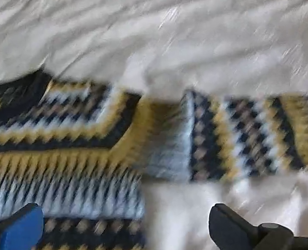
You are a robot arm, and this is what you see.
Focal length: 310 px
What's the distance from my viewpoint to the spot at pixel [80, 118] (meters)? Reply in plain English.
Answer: I'd say 0.383 metres.
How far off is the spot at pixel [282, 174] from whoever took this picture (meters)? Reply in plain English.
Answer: Roughly 0.350 metres.
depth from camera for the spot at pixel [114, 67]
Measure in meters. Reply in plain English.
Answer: 0.449 metres.
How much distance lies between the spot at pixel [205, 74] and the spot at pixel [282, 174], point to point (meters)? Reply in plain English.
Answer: Roughly 0.182 metres in a straight line.
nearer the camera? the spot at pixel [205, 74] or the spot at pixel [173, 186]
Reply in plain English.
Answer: The spot at pixel [173, 186] is closer.
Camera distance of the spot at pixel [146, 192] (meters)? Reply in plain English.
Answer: It's roughly 0.323 metres from the lens.
